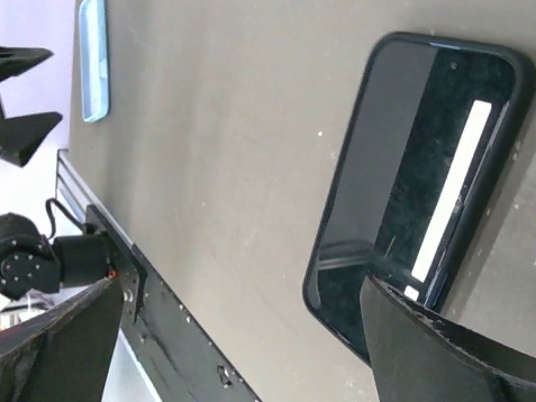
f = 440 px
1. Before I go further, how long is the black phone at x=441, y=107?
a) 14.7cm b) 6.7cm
a) 14.7cm
